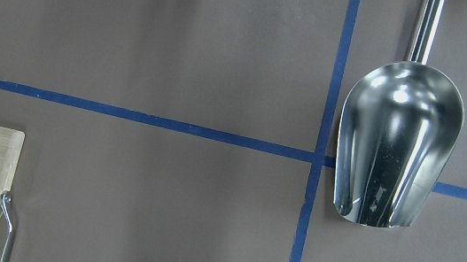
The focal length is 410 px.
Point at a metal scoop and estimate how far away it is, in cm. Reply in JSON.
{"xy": [401, 121], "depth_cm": 34.9}
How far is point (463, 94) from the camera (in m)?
0.381
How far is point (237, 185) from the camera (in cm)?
39.3
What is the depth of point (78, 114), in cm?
41.7
